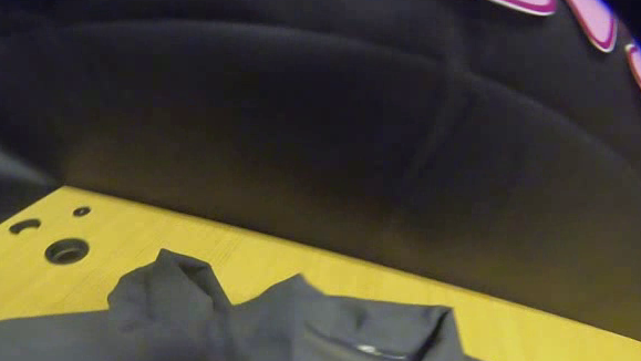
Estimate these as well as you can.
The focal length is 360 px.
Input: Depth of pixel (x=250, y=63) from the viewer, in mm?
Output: 260 millimetres
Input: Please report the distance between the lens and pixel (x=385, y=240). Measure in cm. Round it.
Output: 37 centimetres
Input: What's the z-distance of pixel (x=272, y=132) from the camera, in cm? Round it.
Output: 30 centimetres
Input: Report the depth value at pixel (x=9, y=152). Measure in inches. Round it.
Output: 14 inches
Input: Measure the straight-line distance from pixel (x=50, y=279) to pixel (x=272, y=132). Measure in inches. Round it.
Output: 11 inches
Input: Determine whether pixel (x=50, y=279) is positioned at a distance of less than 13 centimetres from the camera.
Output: No
